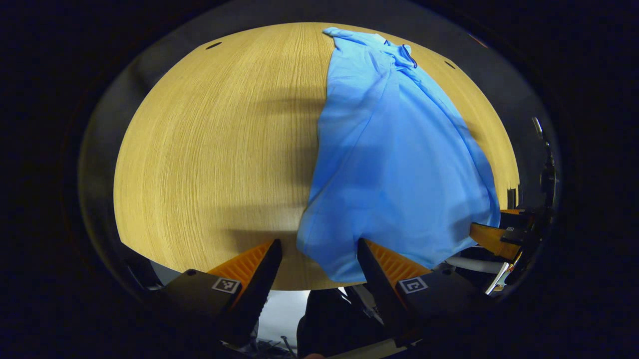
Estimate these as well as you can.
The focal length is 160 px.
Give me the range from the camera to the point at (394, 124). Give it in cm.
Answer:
16.6 cm
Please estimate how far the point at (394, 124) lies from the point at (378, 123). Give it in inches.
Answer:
0.9 in
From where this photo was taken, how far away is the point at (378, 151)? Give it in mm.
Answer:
157 mm
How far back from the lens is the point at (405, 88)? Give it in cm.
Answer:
18.3 cm
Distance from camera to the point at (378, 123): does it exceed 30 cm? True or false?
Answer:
False
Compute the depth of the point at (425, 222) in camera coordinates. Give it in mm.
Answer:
153 mm
